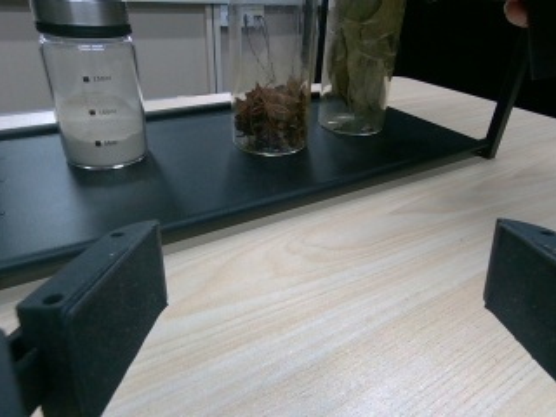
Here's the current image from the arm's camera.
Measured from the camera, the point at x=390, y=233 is 23 cm away.
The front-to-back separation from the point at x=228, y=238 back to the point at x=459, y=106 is 27 cm.
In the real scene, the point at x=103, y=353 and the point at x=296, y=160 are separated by 25 cm, point to point.
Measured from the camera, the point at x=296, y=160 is 30 cm away.
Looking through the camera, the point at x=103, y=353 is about 7 cm away.
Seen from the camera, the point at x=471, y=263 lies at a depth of 21 cm.
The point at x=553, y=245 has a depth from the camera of 8 cm.
